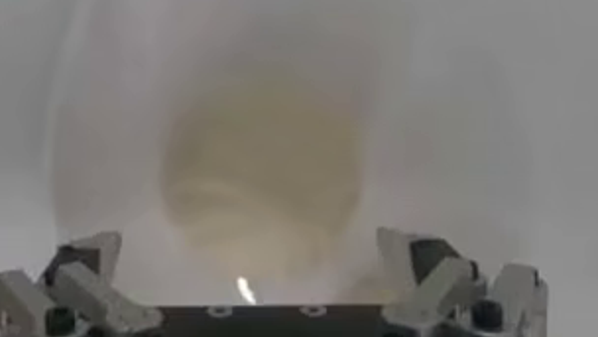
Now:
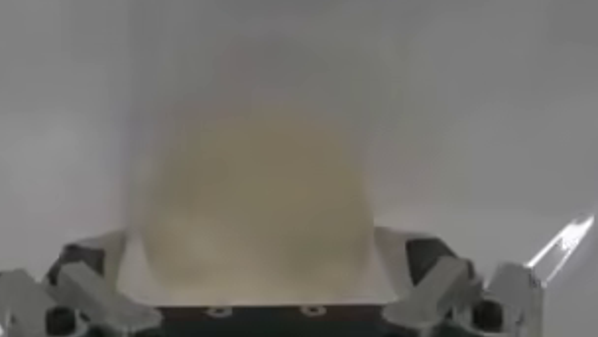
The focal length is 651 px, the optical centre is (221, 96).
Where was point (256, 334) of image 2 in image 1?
on the gripper
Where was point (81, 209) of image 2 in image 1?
out of view
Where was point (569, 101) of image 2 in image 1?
out of view
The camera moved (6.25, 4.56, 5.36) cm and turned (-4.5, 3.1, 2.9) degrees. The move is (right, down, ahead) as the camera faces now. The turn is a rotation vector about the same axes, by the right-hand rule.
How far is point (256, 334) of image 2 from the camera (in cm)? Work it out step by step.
In image 1: it moves with the camera, so can't triangulate
Estimated depth ≈ 15.3 cm
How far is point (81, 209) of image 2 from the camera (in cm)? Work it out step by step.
In image 1: out of view, so can't triangulate
Estimated depth ≈ 22.4 cm
